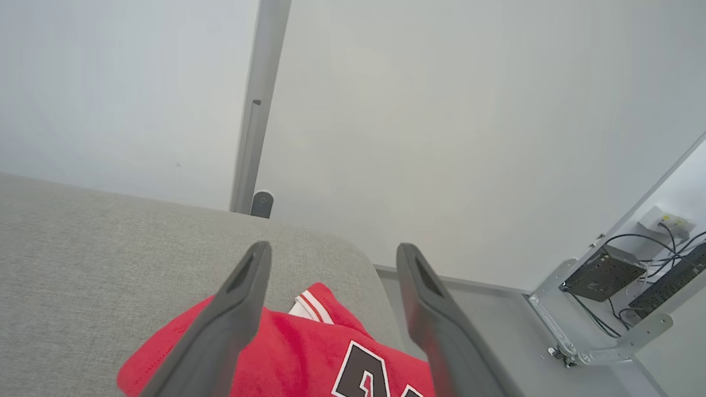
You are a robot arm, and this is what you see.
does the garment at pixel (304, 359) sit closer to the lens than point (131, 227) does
Yes

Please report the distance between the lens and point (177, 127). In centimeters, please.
Approximately 51.5cm

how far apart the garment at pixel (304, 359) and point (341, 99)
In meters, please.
Approximately 0.460m

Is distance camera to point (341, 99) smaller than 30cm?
No

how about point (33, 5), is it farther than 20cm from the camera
Yes

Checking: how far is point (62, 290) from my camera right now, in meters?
Approximately 0.242m

